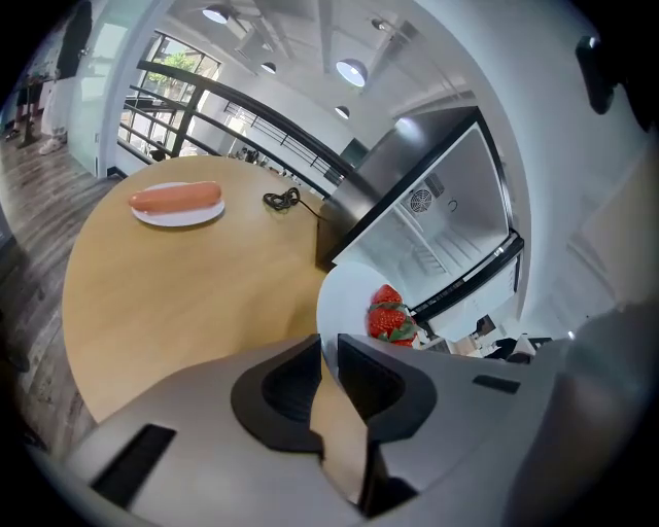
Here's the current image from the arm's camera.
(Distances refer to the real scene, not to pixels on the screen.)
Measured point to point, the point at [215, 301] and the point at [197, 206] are 17.5cm apart.
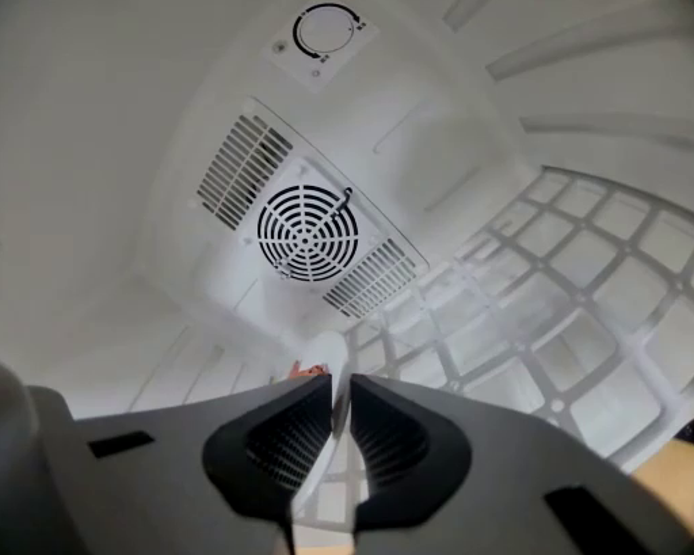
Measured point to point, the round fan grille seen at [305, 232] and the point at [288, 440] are 12.6cm apart.
